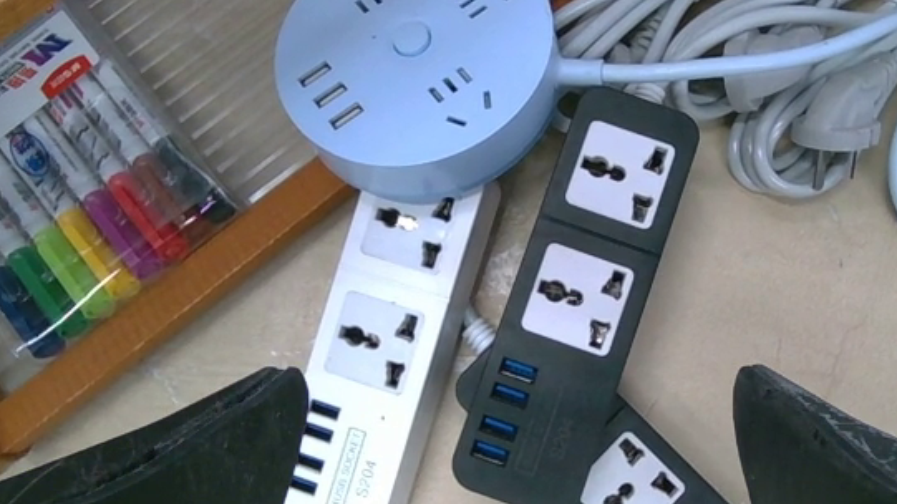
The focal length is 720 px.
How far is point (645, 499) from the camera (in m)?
0.286
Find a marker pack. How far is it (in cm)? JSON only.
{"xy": [72, 198], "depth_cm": 29.5}
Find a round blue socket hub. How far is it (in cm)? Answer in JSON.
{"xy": [413, 47], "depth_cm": 26.6}
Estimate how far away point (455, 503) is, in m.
0.314
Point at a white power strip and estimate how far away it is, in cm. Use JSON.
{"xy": [413, 247], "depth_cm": 28.5}
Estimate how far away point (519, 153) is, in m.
0.273
